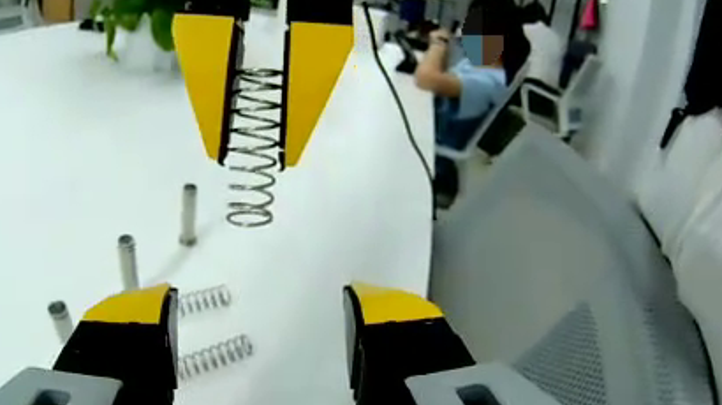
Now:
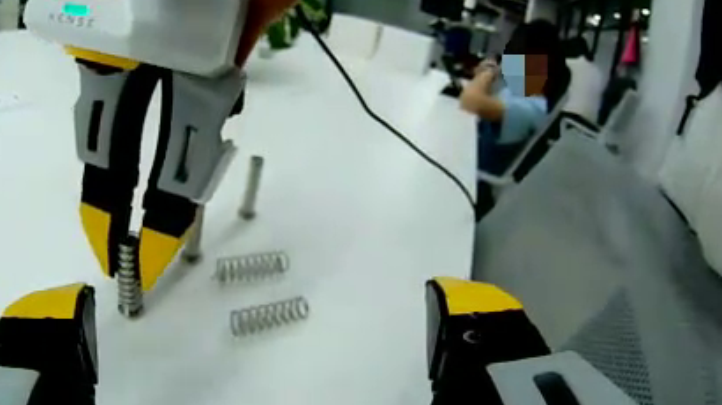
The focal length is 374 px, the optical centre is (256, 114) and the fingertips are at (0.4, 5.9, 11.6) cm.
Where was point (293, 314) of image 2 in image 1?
[235, 355]
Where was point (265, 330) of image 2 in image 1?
[207, 373]
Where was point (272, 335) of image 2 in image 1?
[215, 377]
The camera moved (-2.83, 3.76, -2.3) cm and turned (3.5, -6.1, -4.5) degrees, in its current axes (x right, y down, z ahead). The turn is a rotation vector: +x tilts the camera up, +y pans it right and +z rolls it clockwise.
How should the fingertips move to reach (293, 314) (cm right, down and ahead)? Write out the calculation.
Match in image 1: (235, 355)
Lens distortion: too large to triangulate
Estimated depth: about 23.0 cm
Right of the camera: about 2.5 cm
Down from the camera: about 13.8 cm
From the fingertips = (right, down, depth) - fingertips = (2.5, 13.8, 23.0) - (0.4, 5.9, 11.6) = (2.1, 7.9, 11.4) cm
Would the fingertips close on that exact spot? no
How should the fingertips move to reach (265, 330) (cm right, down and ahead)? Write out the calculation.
Match in image 1: (207, 373)
Lens distortion: too large to triangulate
Estimated depth: about 21.3 cm
Right of the camera: about 0.6 cm
Down from the camera: about 14.0 cm
From the fingertips = (right, down, depth) - fingertips = (0.6, 14.0, 21.3) - (0.4, 5.9, 11.6) = (0.2, 8.1, 9.7) cm
Would the fingertips close on that exact spot? no
